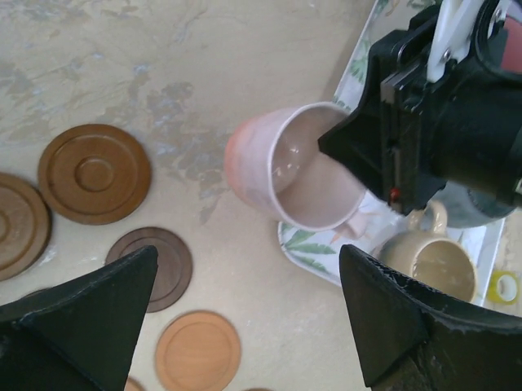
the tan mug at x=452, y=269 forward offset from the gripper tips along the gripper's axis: 10.0 cm
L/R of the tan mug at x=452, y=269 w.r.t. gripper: Right
